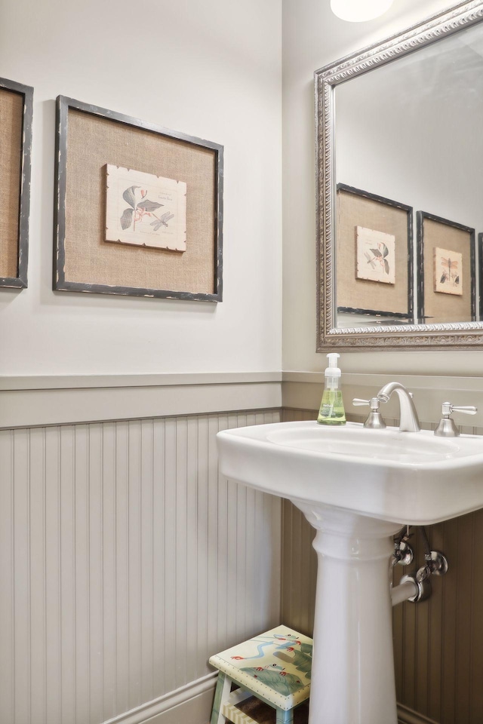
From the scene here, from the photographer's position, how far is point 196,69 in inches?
60.6

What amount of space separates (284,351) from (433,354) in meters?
0.52

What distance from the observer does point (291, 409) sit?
5.63 feet

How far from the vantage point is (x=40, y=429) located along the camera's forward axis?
125 centimetres

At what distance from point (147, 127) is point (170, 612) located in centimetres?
128

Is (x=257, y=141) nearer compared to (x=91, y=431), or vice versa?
(x=91, y=431)

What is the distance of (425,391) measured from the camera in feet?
4.44

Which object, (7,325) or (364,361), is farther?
(364,361)

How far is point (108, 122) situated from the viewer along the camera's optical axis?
1.35 metres

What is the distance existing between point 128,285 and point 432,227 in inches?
30.5

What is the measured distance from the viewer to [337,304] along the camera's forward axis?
5.16 feet

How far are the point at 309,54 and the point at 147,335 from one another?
3.31 ft

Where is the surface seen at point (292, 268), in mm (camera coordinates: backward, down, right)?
(-1727, -294, 161)

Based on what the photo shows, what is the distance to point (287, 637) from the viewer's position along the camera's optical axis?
5.32 ft

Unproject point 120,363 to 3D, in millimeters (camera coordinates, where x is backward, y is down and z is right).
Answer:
(-1384, 3, -306)

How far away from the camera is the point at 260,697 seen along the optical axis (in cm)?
135

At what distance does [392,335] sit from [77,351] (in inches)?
31.4

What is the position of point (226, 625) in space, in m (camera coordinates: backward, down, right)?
(-1.60, 0.77, -0.04)

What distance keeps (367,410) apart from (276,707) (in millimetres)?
769

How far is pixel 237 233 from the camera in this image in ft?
5.39
